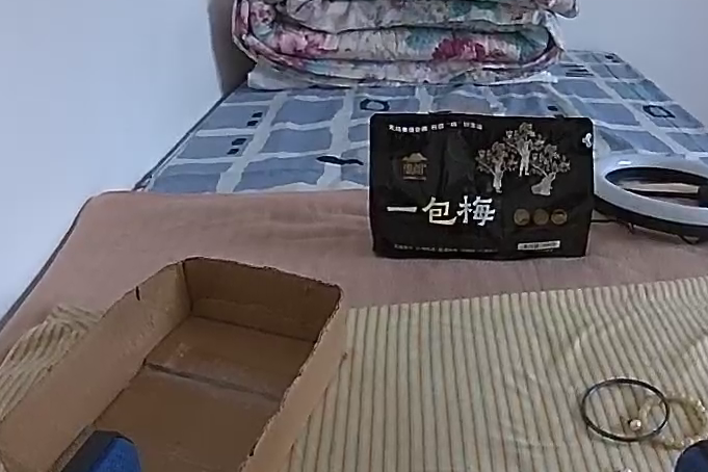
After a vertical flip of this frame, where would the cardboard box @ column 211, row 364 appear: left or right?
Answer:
left
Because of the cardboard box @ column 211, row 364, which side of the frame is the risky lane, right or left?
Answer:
left
